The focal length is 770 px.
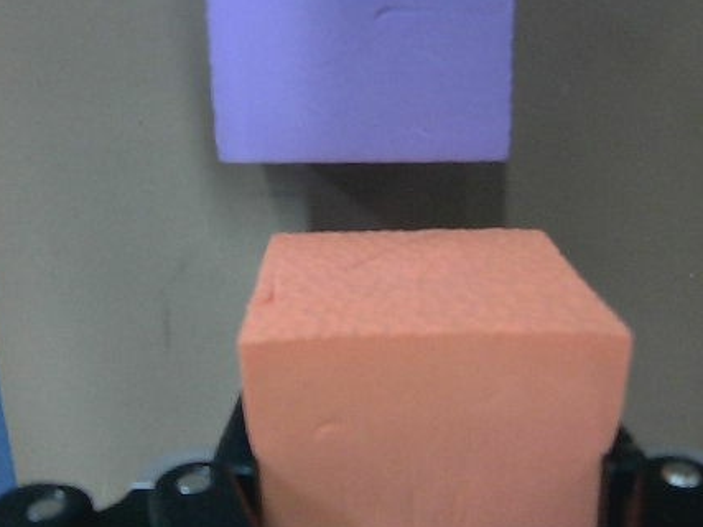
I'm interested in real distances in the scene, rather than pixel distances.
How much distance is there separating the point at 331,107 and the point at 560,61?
0.09 metres

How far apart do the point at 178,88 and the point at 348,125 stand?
0.263ft

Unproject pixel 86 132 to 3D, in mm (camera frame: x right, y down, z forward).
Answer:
(-75, -37, 216)

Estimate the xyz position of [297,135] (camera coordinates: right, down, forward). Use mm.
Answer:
(-11, -25, 152)

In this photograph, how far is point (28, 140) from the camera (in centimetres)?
21.7

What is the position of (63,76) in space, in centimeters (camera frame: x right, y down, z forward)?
(-8.0, -5.2, 21.1)

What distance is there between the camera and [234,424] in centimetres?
13.0

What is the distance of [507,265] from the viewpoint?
0.469 feet

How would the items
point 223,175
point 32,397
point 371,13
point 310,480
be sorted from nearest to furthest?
point 310,480 < point 371,13 < point 223,175 < point 32,397

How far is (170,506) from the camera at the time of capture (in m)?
0.10

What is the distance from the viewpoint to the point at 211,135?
0.709 ft

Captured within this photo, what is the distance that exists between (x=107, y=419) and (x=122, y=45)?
11.4 centimetres

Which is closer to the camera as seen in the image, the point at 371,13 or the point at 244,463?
the point at 244,463

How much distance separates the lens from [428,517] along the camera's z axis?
127 millimetres

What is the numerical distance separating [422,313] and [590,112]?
11.8 cm

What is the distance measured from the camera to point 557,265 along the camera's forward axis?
142 millimetres

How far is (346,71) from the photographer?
148 mm

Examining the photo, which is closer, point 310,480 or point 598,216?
point 310,480

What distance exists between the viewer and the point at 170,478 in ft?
0.37

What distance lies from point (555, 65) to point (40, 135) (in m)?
0.15

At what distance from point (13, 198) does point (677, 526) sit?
19.2cm

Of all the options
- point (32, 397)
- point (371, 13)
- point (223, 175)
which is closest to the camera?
point (371, 13)

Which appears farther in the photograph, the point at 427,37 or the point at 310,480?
the point at 427,37
